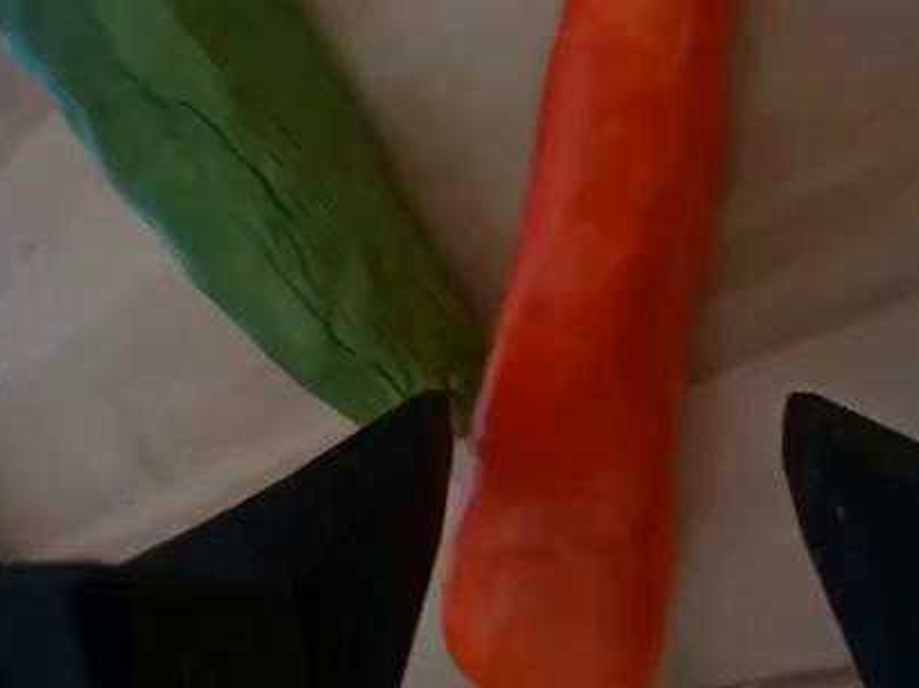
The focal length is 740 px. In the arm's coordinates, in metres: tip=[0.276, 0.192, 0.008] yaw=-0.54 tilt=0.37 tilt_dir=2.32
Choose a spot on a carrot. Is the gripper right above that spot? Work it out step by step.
Carrot: pixel (587, 277)
Spot straight below the gripper: (627, 433)
Offset right in the image ≈ -0.006 m
Offset up in the image ≈ 0.023 m
Image right, in the arm's axes = (cos(yaw), sin(yaw)) = (cos(-0.54), sin(-0.54)) = (0.858, -0.514)
Image up, in the arm's axes = (-sin(yaw), cos(yaw)) = (0.514, 0.858)
Move = offset right · image right + offset up · image up = -0.006 · (0.858, -0.514) + 0.023 · (0.514, 0.858) = (0.007, 0.023) m
Goal = tip + move = (0.276, 0.192) + (0.007, 0.023) = (0.283, 0.215) m
Distance to move = √(0.007² + 0.023²) = 0.024 m
Lined up (within 0.02 m)? 0.024 ≥ 0.02, so no
